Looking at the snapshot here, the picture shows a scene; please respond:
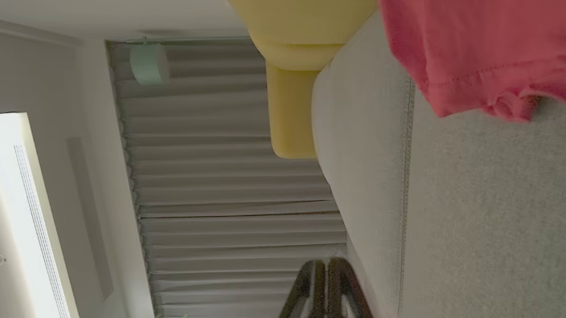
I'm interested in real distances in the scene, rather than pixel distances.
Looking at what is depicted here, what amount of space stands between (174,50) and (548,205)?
378.0 cm

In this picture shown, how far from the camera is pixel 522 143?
0.180 meters

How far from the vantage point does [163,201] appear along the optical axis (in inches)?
152.30

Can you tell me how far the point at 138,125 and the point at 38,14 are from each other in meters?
1.345

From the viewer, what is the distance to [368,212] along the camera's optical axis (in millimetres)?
690

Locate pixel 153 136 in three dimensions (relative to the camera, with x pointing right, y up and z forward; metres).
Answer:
(-1.147, 0.180, 3.791)

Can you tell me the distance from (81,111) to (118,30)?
0.937m

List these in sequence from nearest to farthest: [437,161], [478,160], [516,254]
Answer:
[516,254] < [478,160] < [437,161]

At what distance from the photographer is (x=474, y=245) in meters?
0.217

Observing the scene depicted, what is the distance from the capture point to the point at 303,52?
1689 millimetres

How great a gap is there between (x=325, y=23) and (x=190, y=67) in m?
2.778

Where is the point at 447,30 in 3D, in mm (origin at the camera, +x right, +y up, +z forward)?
(73, 57, 183)

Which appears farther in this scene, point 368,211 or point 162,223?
point 162,223

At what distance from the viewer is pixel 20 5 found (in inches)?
90.96

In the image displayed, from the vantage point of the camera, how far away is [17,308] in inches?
103.32

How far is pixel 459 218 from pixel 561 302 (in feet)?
0.322

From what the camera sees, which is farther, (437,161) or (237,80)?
(237,80)

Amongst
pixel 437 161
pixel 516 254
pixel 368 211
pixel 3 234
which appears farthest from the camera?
pixel 3 234

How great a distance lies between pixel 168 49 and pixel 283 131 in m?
1.440

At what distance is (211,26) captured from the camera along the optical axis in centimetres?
305.9

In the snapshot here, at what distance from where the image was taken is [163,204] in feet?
12.708

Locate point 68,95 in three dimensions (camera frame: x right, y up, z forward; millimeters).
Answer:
(-1731, 497, 3544)
